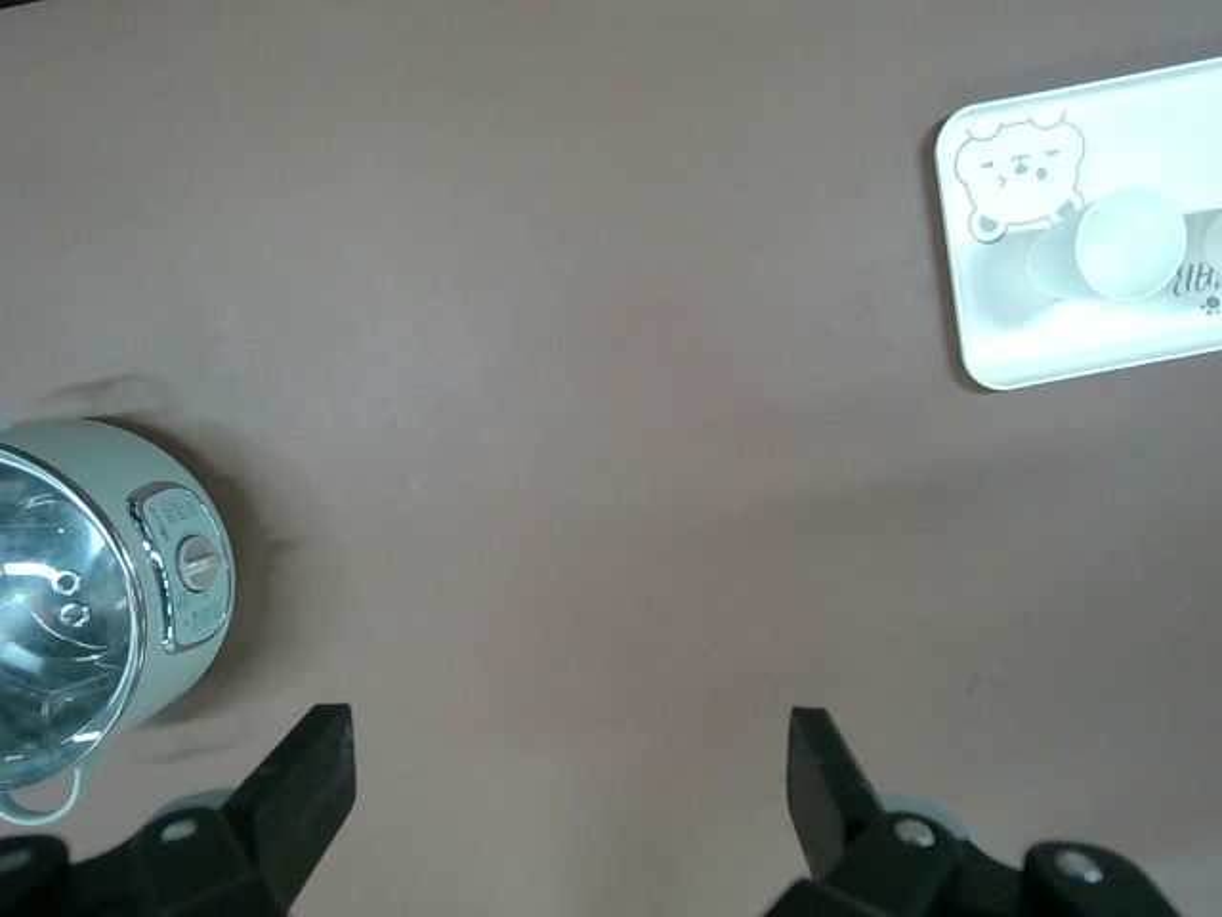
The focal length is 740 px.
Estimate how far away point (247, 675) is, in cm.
62.1
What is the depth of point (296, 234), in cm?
58.1
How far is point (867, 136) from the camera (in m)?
0.576
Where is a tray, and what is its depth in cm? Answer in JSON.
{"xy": [1070, 335], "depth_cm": 59.0}
